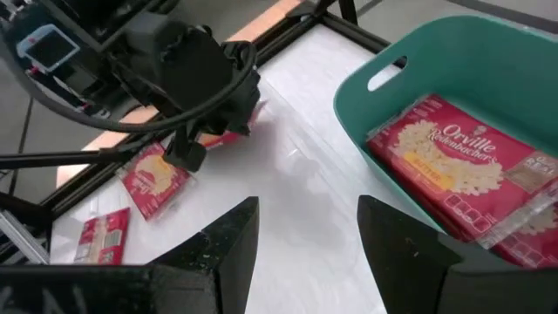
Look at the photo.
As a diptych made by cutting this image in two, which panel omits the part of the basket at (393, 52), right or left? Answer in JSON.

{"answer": "left"}

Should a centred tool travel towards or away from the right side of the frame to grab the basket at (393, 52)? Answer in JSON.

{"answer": "towards"}

